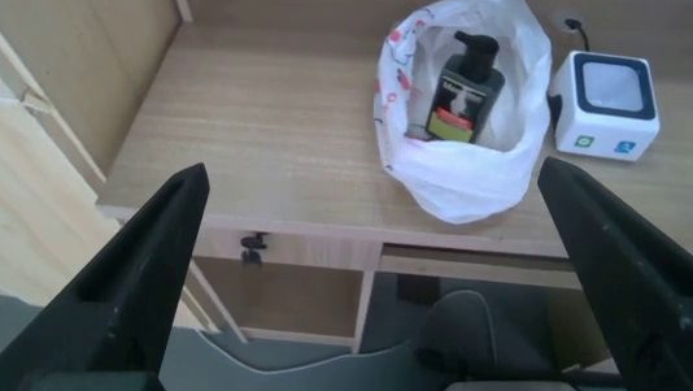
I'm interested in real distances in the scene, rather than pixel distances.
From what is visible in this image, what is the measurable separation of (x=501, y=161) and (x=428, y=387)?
79.0cm

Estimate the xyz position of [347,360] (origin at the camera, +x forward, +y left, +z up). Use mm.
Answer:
(1049, 2, -399)

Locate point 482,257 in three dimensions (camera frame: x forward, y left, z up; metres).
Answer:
(0.537, -0.163, -0.077)

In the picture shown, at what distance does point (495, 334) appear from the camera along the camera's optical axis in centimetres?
109.1

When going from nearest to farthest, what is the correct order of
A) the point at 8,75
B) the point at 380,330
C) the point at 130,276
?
1. the point at 130,276
2. the point at 8,75
3. the point at 380,330

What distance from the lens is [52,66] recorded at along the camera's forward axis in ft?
1.341

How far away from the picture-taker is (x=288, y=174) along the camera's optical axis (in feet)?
1.592

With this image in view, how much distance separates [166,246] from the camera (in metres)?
0.098

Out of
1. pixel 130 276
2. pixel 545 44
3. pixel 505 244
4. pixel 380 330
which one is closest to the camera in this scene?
pixel 130 276

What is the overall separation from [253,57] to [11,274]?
2.251 ft

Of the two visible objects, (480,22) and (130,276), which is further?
(480,22)

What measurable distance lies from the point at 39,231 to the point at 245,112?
1.264ft

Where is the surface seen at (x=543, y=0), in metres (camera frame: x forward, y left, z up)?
(0.699, -0.311, 0.309)

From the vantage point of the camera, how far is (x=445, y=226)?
45.7cm

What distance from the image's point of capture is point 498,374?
3.441ft

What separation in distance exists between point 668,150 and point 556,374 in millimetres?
710

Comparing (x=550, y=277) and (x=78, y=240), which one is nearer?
(x=550, y=277)

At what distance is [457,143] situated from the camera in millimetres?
397

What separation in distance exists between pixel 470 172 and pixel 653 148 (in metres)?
0.288

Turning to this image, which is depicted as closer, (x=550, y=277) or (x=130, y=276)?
(x=130, y=276)

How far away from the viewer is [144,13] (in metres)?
0.546

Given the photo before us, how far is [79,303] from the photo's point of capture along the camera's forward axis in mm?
78

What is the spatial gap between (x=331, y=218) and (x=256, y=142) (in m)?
0.137
